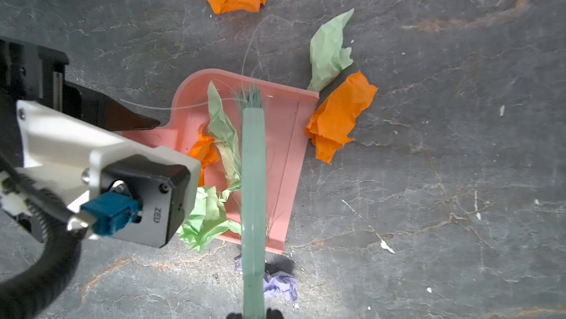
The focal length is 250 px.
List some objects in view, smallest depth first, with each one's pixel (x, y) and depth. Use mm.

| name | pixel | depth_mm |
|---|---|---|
| green crumpled paper | [328, 58] | 217 |
| orange crumpled paper | [328, 129] | 219 |
| green crumpled paper | [220, 127] | 228 |
| purple crumpled paper | [279, 282] | 235 |

